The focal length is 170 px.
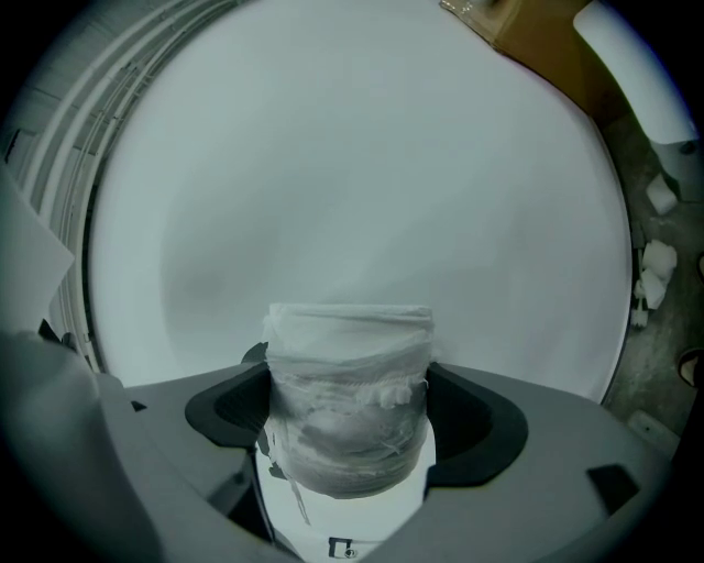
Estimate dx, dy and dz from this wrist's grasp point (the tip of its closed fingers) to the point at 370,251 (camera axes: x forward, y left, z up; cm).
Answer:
(6.6, -2.7, 8.4)

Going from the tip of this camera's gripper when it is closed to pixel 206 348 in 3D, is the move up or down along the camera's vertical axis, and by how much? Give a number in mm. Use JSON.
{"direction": "down", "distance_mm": 53}

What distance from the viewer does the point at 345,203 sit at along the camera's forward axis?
17.1 centimetres

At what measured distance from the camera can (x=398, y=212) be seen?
0.548 ft

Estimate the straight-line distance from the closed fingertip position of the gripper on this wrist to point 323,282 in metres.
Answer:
0.092

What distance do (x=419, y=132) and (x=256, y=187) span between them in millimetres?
217

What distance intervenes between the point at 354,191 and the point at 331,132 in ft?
0.303

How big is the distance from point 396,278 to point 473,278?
9.2cm

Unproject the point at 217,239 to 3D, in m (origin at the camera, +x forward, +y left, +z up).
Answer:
(0.188, 0.183, 0.057)

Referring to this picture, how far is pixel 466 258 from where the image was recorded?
164mm

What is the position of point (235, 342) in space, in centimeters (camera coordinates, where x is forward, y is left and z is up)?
(19.5, 15.9, -8.6)

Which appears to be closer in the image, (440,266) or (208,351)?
(440,266)

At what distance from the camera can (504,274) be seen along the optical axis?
160mm

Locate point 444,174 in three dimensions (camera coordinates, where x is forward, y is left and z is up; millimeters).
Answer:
(160, -110, 125)

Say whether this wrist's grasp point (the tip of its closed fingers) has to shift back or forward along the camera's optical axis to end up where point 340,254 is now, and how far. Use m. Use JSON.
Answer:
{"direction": "forward", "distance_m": 0.069}

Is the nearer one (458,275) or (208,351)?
(458,275)

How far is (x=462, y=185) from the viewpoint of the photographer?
0.520 feet

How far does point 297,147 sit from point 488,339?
33.9cm

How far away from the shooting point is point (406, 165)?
16.3 cm

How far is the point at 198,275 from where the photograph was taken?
7.67 inches

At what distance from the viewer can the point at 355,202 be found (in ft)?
0.559

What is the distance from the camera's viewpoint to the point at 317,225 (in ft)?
0.577

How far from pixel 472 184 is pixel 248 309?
1.047ft

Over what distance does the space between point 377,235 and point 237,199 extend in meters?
0.190
